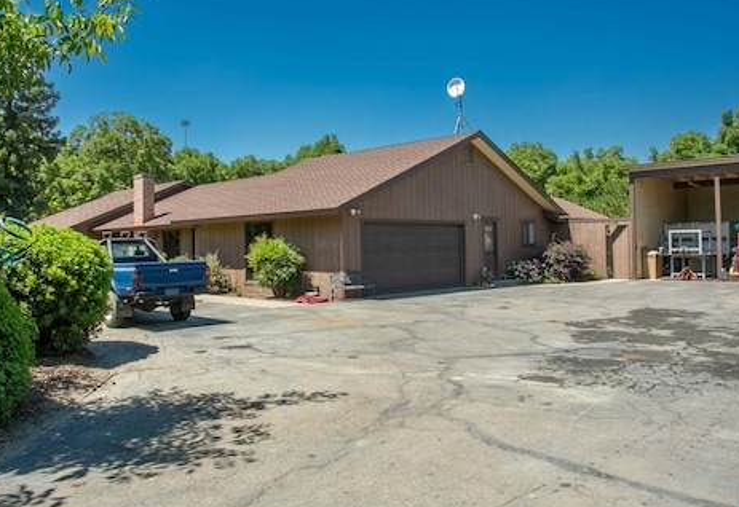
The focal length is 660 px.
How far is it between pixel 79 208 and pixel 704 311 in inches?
1106

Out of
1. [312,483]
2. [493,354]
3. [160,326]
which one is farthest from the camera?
[160,326]

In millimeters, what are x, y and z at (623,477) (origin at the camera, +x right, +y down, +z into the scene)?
(1638, 1452, 4312)

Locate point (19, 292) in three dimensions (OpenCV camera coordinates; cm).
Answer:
(-455, 51, 833)

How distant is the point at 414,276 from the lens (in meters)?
21.5

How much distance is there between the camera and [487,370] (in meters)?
8.03

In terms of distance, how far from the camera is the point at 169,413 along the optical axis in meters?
6.12

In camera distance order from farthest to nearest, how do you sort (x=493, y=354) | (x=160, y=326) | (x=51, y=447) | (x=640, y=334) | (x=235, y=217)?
(x=235, y=217) > (x=160, y=326) > (x=640, y=334) > (x=493, y=354) > (x=51, y=447)

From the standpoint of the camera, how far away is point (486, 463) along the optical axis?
460 centimetres

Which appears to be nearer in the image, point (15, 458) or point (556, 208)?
point (15, 458)

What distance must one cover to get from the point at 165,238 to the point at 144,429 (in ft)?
68.6

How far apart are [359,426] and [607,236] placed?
23.6 m

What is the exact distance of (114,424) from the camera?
5.79 m

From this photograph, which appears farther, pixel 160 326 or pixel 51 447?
pixel 160 326

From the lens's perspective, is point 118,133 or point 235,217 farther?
point 118,133

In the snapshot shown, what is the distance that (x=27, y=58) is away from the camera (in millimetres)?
5470

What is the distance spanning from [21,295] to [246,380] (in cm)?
332

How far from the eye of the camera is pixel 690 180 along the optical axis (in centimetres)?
2941

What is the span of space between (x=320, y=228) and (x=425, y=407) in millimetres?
13353

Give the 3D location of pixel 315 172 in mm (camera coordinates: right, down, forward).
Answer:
(-2056, -3028, 24696)

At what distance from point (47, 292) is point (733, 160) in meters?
23.5

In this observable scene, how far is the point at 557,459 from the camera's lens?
4.66m

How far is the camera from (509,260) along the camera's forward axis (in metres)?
25.6
